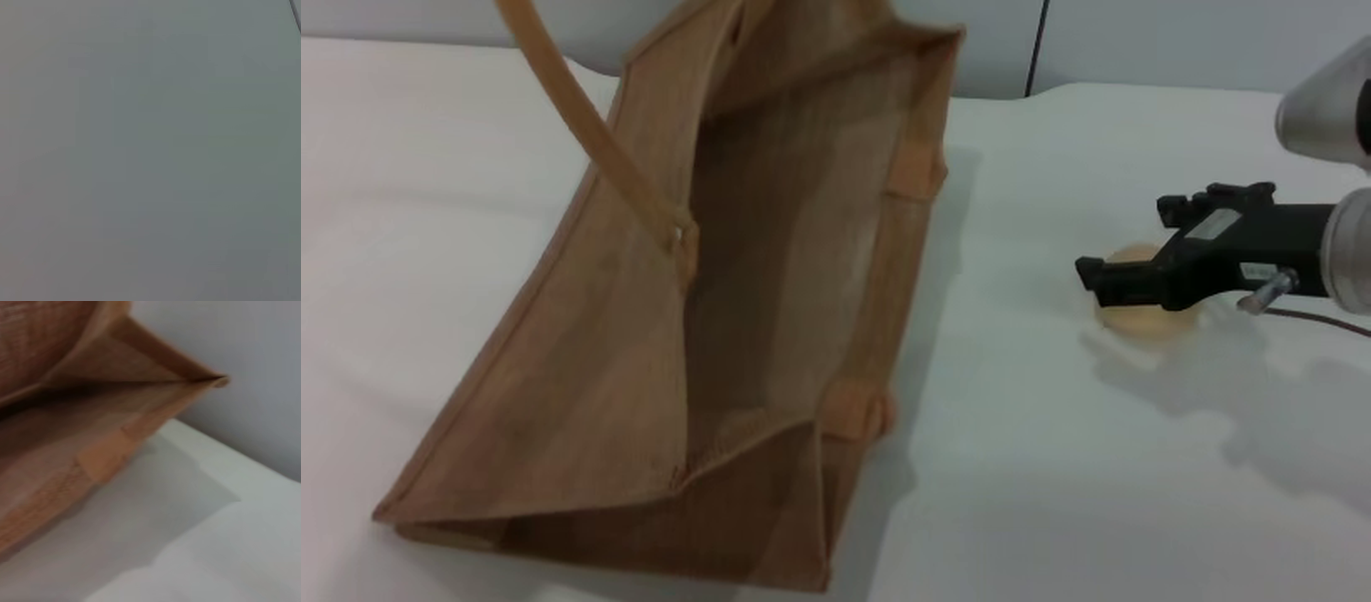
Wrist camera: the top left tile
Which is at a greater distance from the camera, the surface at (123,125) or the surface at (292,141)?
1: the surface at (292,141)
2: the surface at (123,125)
1
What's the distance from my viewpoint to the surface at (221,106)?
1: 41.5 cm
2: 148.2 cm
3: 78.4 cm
1
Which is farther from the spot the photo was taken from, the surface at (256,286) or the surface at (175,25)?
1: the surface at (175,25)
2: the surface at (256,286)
2
